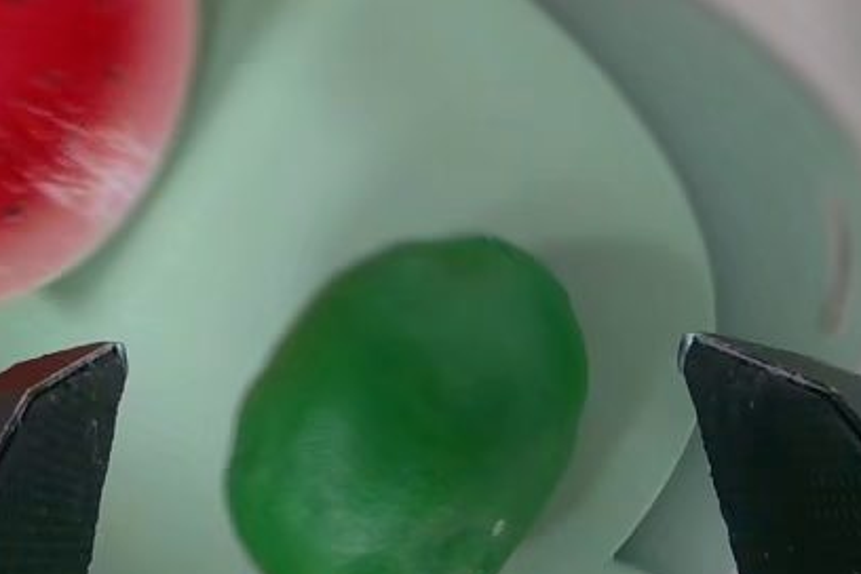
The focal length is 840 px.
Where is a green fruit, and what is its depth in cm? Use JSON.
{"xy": [410, 433], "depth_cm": 13.2}
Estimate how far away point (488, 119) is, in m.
0.181
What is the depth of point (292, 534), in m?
0.137
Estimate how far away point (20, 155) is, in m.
0.193
